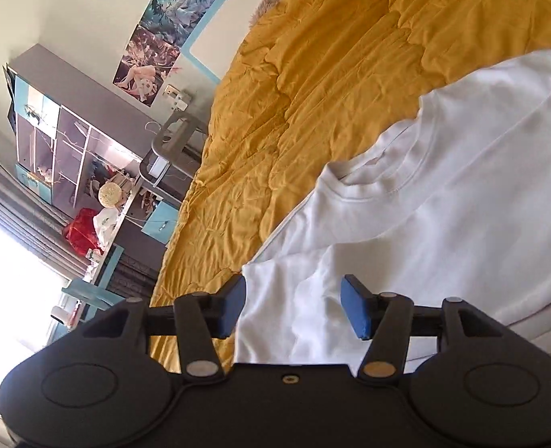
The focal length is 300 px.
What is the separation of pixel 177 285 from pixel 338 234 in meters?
0.44

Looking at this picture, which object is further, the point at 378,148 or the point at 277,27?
the point at 277,27

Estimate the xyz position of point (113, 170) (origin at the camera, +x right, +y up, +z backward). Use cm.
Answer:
(-113.4, 35.5, -183.5)

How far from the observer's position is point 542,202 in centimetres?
14.2

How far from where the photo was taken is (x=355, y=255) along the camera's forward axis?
0.921 feet

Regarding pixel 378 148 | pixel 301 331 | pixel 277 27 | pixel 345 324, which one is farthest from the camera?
pixel 277 27

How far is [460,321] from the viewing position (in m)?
0.07

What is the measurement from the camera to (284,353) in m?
0.28

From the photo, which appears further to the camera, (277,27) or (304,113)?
(277,27)

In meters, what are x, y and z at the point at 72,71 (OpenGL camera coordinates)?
(-1.167, 0.835, -1.231)

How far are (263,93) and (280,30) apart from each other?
199 millimetres

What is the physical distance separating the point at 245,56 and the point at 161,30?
0.63 metres

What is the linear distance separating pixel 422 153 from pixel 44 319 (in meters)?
2.36

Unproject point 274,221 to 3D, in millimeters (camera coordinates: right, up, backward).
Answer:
(-2, 3, -461)

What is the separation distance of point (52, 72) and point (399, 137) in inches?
69.43

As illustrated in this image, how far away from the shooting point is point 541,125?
16.2 centimetres

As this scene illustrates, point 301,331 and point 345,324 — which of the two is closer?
point 345,324

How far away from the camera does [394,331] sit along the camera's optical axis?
0.07 metres

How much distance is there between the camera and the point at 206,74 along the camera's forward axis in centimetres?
119.2

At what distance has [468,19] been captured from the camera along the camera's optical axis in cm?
30.0

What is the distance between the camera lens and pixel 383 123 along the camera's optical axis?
362 mm

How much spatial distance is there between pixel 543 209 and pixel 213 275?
505 mm

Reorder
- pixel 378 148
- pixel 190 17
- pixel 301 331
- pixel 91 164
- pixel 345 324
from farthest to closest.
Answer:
pixel 91 164, pixel 190 17, pixel 378 148, pixel 301 331, pixel 345 324
